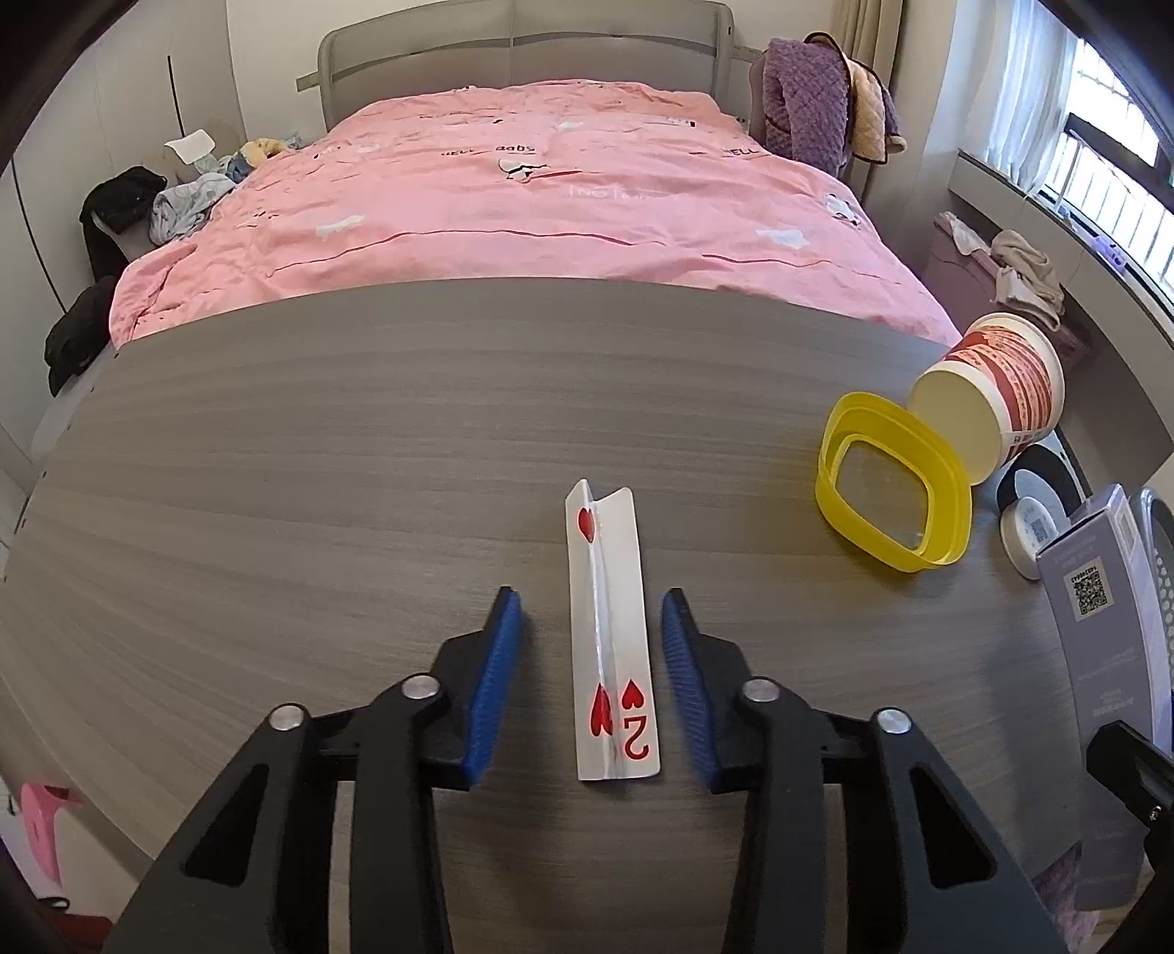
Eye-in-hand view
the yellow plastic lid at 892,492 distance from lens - 6 in.
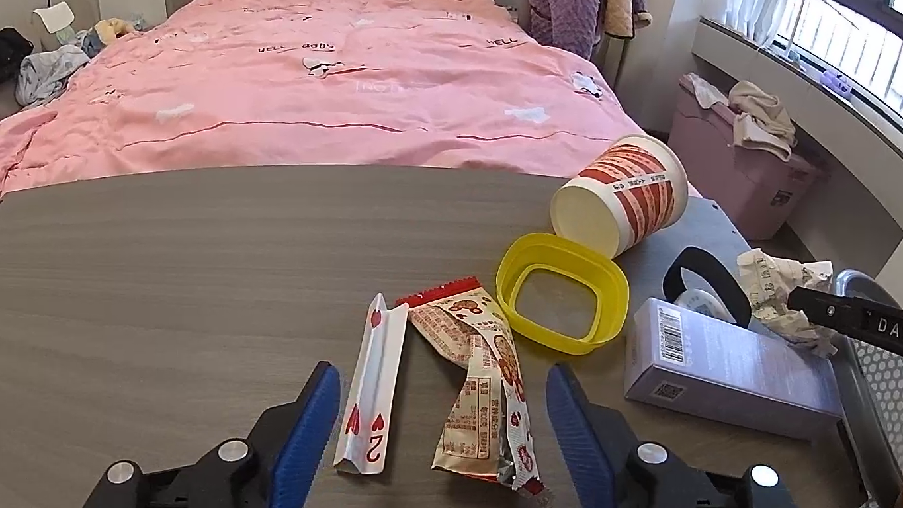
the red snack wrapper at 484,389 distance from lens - 6 in.
